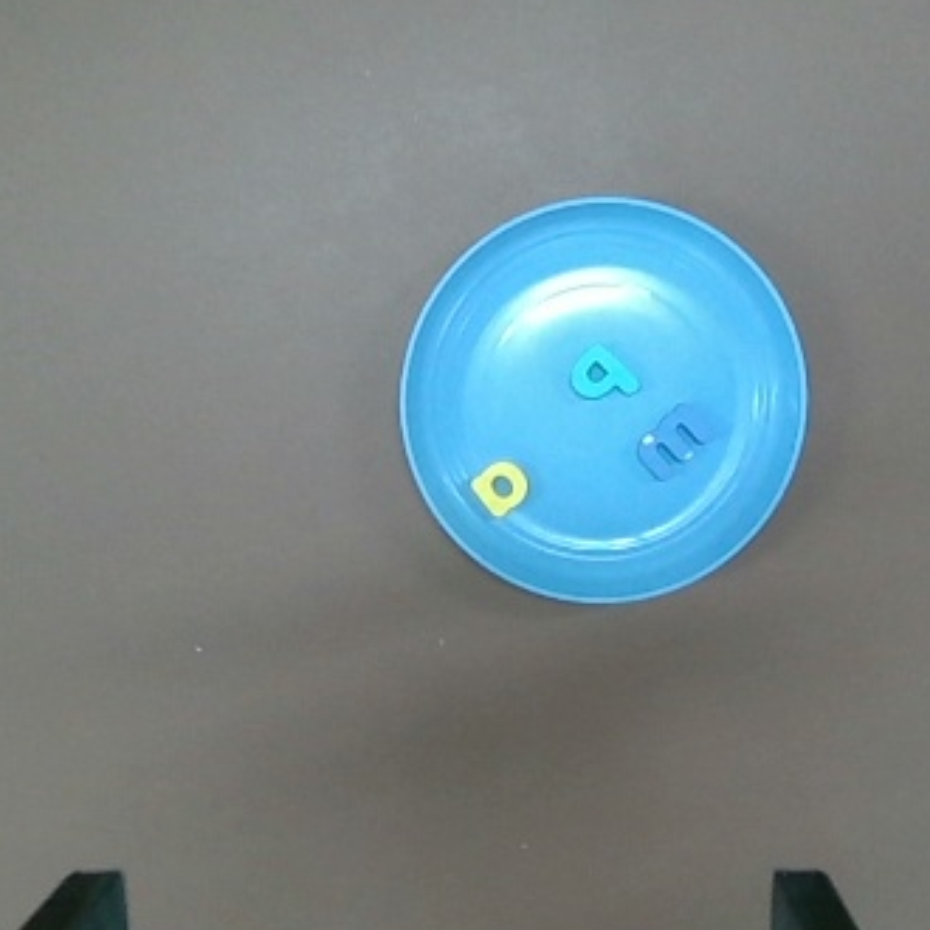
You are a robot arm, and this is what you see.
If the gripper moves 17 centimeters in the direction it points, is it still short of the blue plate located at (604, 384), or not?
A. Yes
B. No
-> A. Yes
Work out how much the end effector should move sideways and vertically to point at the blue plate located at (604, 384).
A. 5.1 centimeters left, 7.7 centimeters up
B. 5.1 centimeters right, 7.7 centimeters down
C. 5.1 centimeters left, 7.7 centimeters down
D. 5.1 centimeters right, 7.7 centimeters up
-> D. 5.1 centimeters right, 7.7 centimeters up
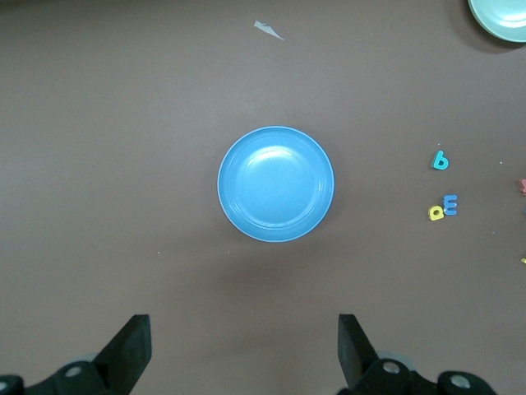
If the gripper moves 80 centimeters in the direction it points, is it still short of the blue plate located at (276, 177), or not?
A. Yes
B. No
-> B. No
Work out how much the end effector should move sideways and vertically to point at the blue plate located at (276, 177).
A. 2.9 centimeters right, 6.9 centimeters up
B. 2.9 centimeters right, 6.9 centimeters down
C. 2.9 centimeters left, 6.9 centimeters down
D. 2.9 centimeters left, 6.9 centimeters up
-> A. 2.9 centimeters right, 6.9 centimeters up
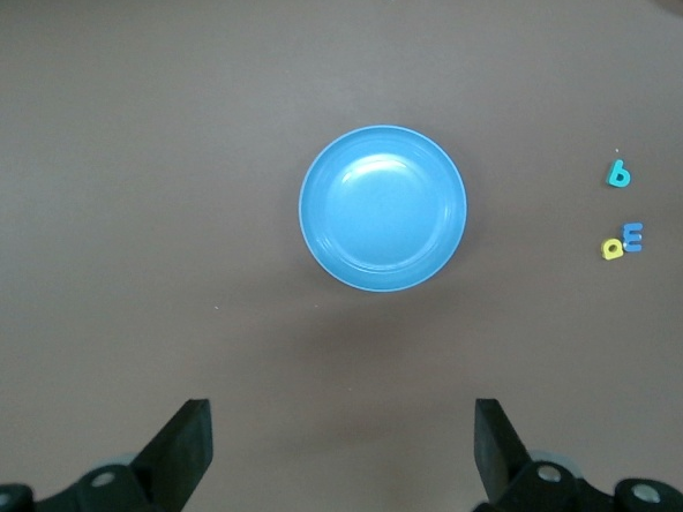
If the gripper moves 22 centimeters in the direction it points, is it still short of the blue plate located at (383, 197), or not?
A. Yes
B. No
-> A. Yes
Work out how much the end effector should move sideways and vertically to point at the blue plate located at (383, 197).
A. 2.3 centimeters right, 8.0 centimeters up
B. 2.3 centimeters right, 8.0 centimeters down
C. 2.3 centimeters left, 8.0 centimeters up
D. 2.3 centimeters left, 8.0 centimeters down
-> A. 2.3 centimeters right, 8.0 centimeters up
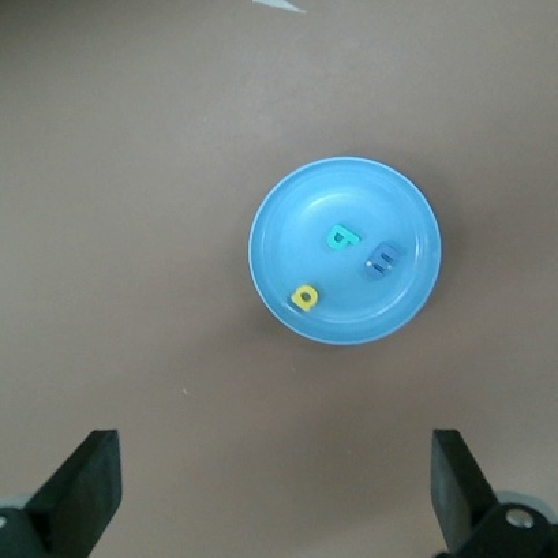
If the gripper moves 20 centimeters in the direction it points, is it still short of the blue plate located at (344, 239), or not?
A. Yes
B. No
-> A. Yes
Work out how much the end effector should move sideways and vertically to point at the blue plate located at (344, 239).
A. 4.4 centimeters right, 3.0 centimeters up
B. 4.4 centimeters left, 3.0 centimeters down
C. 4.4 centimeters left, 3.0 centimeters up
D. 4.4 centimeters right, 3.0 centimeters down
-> A. 4.4 centimeters right, 3.0 centimeters up
